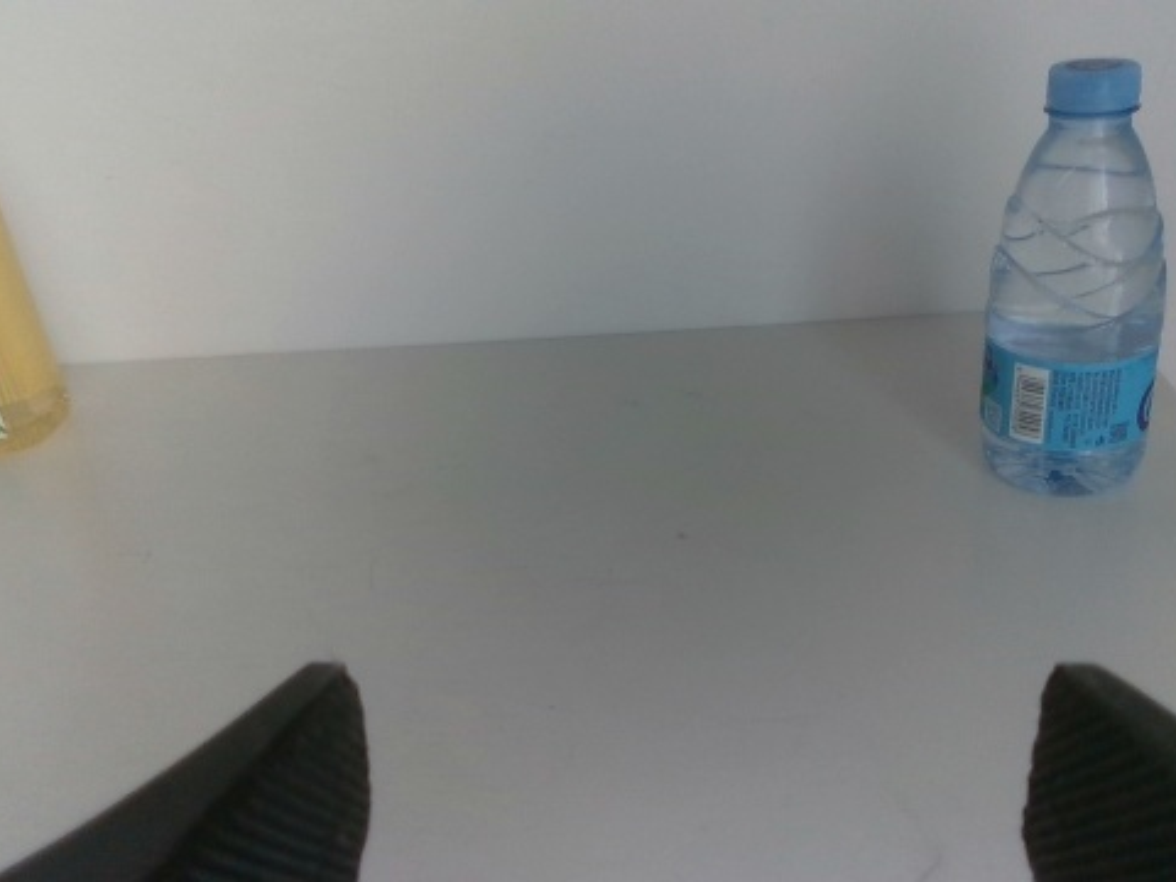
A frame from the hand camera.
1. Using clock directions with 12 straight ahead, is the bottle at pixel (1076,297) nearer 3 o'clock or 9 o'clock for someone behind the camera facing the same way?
3 o'clock
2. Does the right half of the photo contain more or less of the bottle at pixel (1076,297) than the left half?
more
